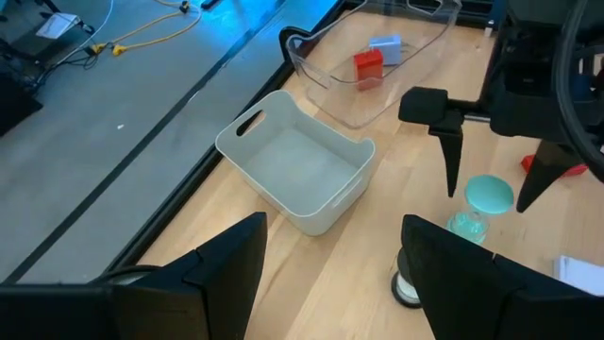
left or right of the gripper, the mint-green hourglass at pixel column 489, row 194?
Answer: right
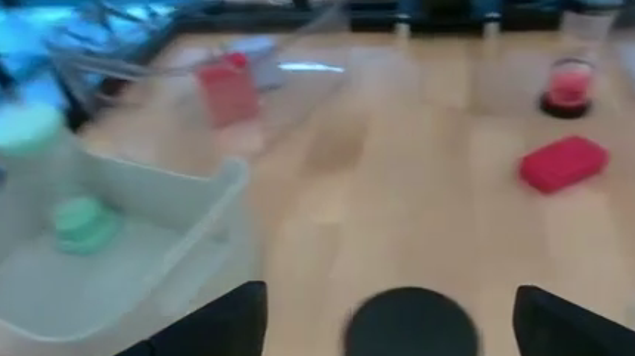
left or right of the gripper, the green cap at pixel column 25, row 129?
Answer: left
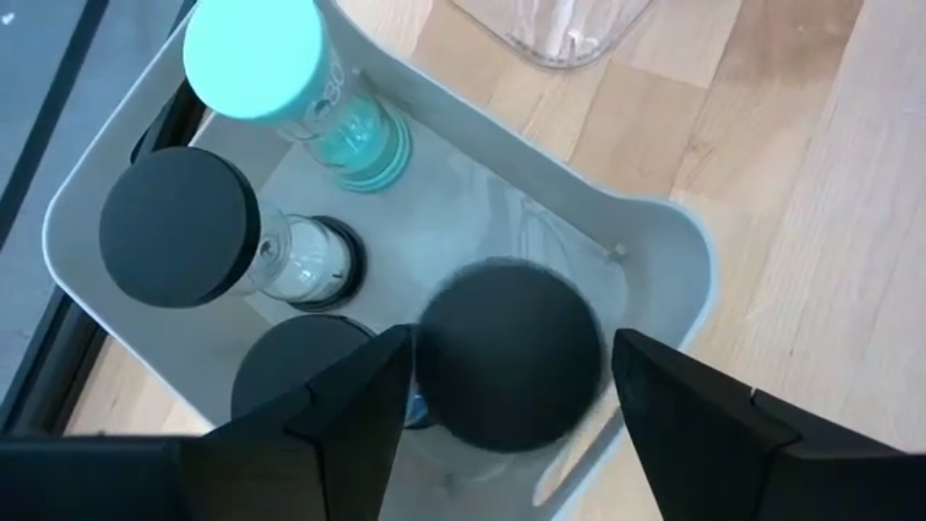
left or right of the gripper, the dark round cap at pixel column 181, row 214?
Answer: left
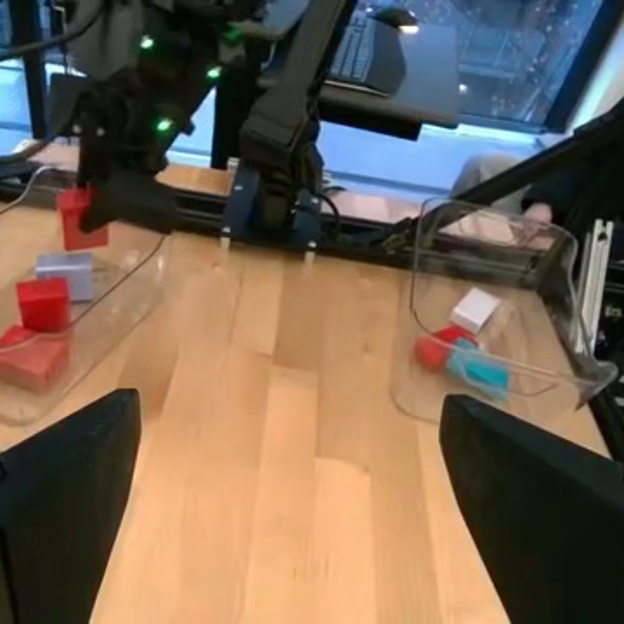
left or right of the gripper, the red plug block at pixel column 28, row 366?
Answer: left
